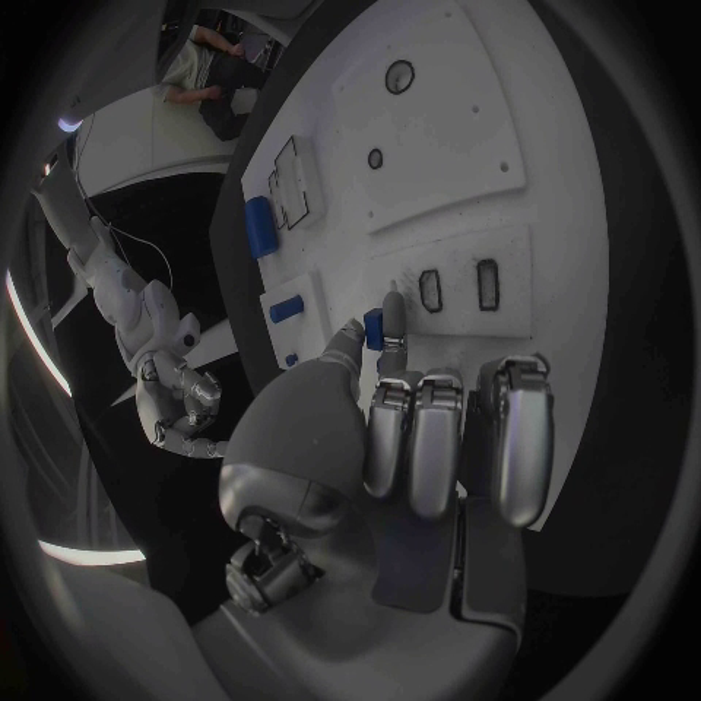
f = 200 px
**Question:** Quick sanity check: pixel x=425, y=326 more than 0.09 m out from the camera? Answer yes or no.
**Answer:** yes

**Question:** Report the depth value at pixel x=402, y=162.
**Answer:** 0.101 m.

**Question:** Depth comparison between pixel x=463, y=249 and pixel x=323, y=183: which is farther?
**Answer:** My answer is pixel x=323, y=183.

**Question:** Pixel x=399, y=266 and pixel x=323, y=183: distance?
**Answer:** Straight line: 0.102 m.

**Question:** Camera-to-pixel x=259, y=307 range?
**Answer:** I'd estimate 0.354 m.

